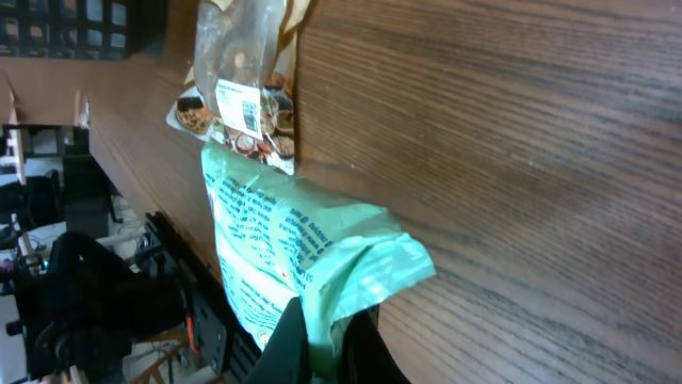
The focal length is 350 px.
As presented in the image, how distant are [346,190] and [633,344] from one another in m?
0.167

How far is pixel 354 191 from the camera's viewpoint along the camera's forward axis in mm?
239

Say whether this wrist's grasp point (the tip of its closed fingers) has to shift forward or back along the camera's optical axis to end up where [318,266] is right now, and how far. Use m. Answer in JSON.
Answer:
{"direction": "back", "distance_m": 0.019}

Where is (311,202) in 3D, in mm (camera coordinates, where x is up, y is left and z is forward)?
(-3, 7, 95)

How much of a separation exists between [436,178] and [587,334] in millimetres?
100

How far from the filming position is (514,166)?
0.546 ft

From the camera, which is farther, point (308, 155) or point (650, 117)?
point (308, 155)

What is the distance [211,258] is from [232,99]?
216mm

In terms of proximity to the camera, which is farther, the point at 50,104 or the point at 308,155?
the point at 50,104

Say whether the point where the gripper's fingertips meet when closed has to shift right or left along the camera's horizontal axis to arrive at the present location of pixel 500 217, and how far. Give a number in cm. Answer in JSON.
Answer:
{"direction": "right", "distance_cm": 8.2}

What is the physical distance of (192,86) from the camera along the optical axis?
0.326m

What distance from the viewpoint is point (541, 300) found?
0.540ft

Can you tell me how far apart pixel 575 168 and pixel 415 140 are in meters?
0.081

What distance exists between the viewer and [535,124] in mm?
158

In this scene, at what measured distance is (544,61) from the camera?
0.153 meters

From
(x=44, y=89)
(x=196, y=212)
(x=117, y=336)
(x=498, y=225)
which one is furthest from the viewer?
(x=44, y=89)

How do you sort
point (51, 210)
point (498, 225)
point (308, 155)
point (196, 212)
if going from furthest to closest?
point (51, 210) → point (196, 212) → point (308, 155) → point (498, 225)

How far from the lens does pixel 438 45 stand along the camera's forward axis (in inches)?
7.31

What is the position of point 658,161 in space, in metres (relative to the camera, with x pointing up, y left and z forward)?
(0.011, -0.123, 0.131)

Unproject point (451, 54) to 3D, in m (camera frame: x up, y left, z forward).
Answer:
(0.071, -0.060, 0.182)

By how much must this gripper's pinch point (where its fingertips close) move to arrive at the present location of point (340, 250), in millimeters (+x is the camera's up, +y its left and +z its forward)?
(22, -1, -18)

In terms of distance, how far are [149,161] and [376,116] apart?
1.383 feet

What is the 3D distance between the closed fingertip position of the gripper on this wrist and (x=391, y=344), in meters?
0.158

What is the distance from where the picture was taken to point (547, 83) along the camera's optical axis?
0.502 feet

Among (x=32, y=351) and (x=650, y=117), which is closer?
(x=650, y=117)

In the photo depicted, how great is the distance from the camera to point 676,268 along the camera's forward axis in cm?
13.1

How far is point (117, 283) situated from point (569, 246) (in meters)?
0.402
